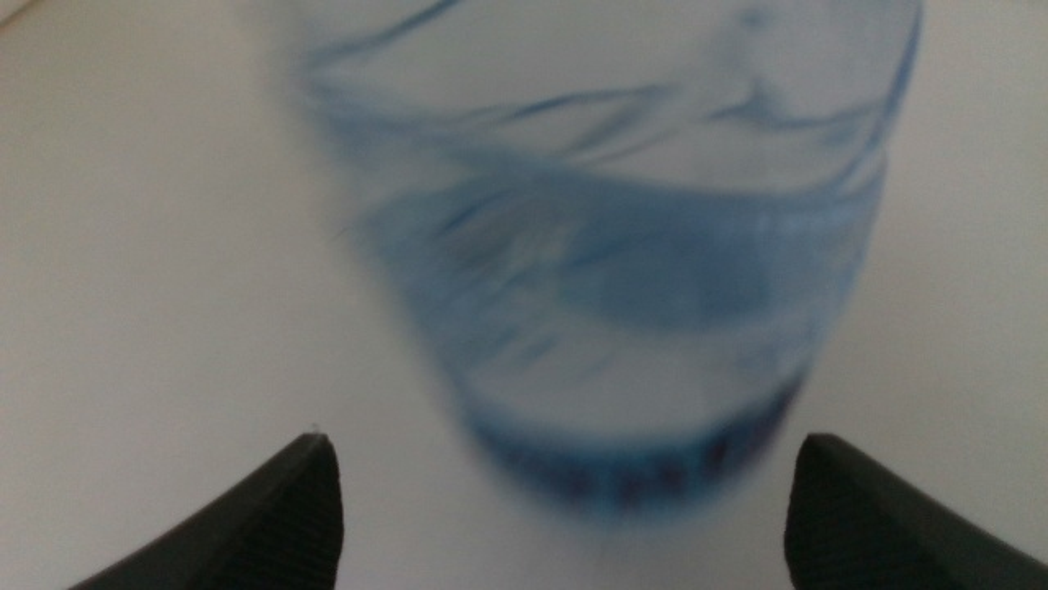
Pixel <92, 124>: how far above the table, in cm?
0.0 centimetres

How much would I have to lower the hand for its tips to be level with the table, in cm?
4.5 centimetres

